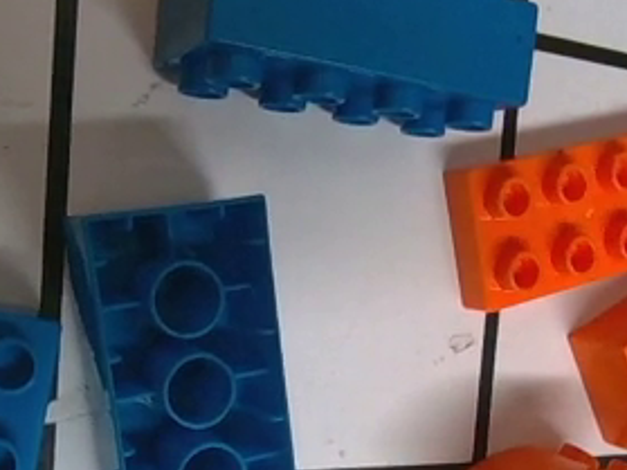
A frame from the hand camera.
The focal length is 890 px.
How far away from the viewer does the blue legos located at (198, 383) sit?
~15.4 cm.
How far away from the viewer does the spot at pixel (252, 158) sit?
~17.9 cm.
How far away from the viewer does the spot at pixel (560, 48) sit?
~21.2 cm.
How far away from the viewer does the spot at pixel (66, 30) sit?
~16.3 cm.
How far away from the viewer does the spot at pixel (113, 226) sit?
~14.8 cm.
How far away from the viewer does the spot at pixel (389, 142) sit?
~19.2 cm.
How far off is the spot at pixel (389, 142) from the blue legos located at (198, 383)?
~6.9 cm.
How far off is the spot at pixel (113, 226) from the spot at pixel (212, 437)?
~4.0 cm.
